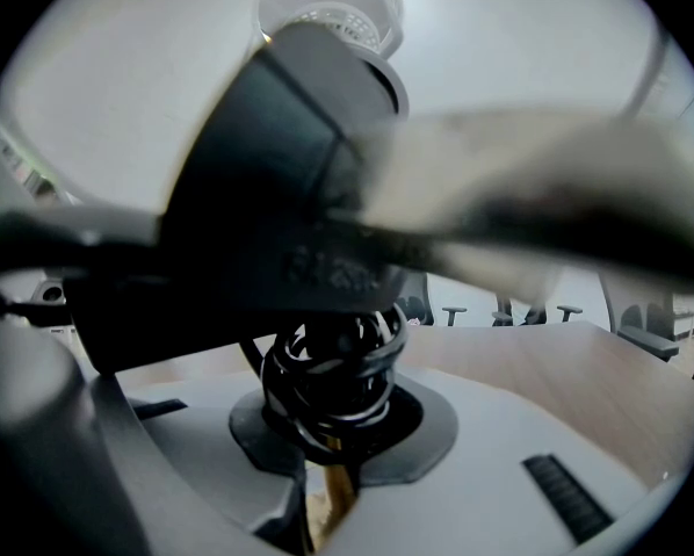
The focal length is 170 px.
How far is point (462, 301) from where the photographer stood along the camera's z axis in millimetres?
1415

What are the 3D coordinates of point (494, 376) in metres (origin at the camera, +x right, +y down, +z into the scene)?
(0.242, 0.166, 0.217)

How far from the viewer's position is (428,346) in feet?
1.305

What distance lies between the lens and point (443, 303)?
1519mm

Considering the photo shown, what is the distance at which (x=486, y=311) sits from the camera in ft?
4.177

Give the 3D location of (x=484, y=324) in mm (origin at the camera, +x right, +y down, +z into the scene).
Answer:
(1196, 418, 1277)

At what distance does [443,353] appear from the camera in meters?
0.344

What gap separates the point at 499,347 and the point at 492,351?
28 millimetres

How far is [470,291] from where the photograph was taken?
54.08 inches

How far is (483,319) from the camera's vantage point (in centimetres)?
128.7

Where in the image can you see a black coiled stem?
(332, 376)

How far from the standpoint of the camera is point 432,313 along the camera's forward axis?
1.538 meters
